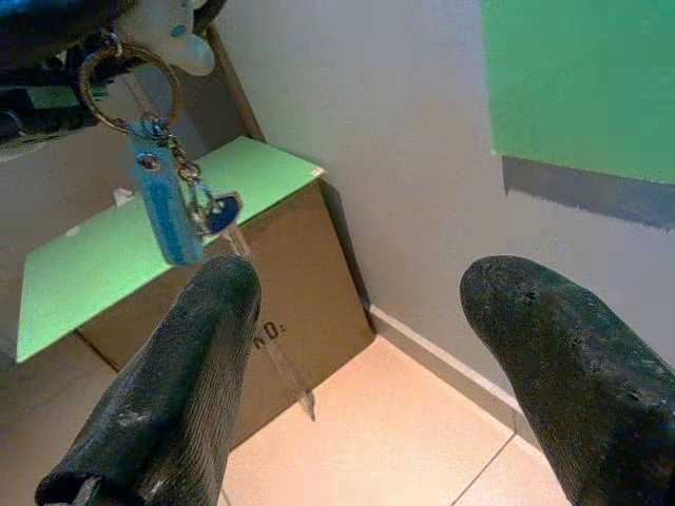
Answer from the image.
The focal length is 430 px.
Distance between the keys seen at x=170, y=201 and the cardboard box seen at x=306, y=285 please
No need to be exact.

734 mm or so.

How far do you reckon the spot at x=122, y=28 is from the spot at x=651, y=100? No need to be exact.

roughly 338 mm

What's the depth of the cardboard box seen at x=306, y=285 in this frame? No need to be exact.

Maybe 887 mm.

